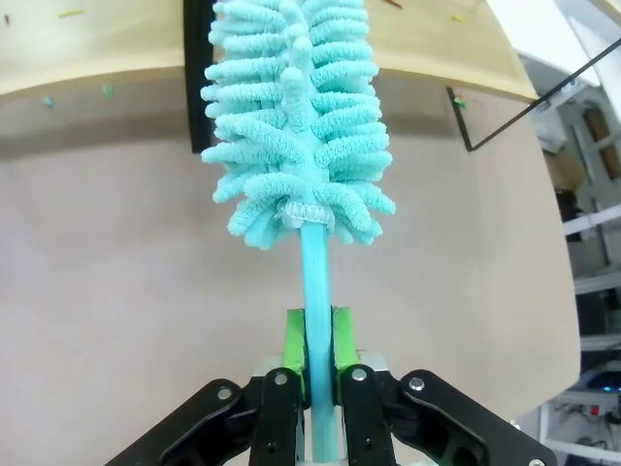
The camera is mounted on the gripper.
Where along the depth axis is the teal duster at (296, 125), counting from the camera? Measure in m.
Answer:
That's 0.119 m.
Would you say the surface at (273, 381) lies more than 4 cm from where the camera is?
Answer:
Yes.
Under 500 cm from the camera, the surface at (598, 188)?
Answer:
Yes.
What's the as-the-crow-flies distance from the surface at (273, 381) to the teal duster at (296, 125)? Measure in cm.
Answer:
They're about 8.5 cm apart.
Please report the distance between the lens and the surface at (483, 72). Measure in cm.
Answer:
Its depth is about 34.5 cm.
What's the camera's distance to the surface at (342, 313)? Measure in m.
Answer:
Depth: 0.136 m.
